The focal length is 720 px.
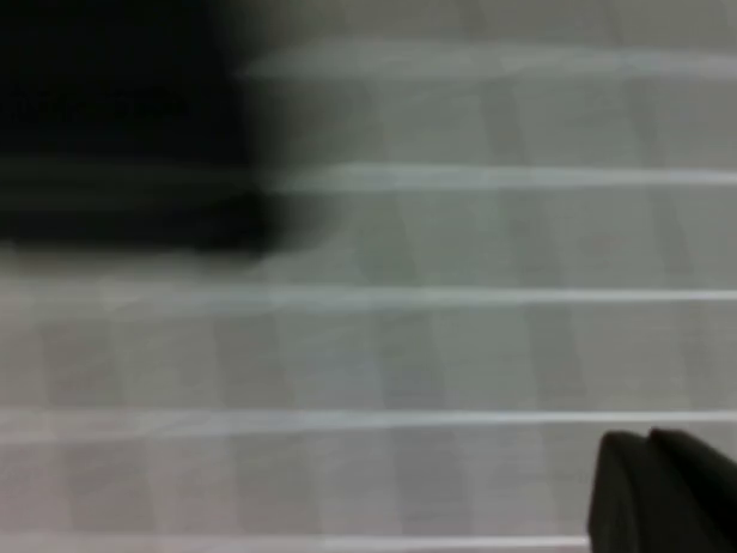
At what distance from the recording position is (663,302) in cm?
27.2

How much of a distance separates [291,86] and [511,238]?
9.3 cm

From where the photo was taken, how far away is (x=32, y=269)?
23.0cm

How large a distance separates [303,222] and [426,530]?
0.386 feet

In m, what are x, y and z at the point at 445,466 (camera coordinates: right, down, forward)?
(0.028, 0.068, 0.259)

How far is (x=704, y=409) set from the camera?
0.908 ft

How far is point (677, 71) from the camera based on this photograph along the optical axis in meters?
0.269

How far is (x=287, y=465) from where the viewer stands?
0.248 meters

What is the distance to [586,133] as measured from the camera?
264mm

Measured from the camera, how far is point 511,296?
0.262 m

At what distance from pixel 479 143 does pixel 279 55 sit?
0.075 m

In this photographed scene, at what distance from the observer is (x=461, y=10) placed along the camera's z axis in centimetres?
25.4

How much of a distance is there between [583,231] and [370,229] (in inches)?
3.10

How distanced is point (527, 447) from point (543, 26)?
0.493 ft

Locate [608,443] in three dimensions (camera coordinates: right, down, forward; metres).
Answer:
(0.037, 0.026, 0.113)

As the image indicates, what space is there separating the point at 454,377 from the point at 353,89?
10.6 cm

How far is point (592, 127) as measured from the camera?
0.264m

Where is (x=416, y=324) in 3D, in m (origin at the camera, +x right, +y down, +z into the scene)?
(0.017, 0.017, 0.255)
